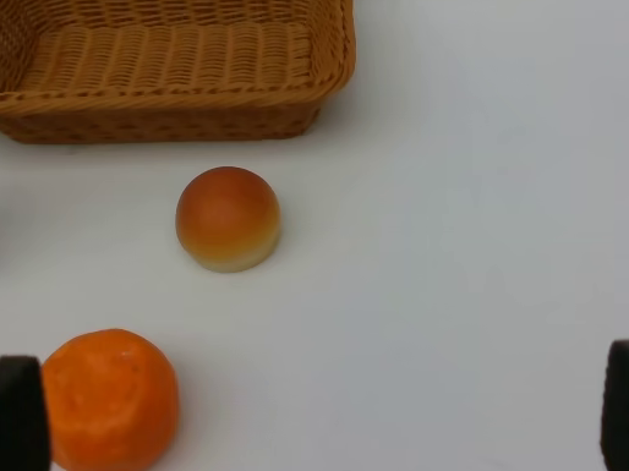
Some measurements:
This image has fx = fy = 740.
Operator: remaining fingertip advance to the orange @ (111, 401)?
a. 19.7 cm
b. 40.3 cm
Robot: a.
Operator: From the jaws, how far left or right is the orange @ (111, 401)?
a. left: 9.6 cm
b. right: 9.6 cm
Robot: a.
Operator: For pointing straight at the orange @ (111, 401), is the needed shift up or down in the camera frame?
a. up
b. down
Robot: b.
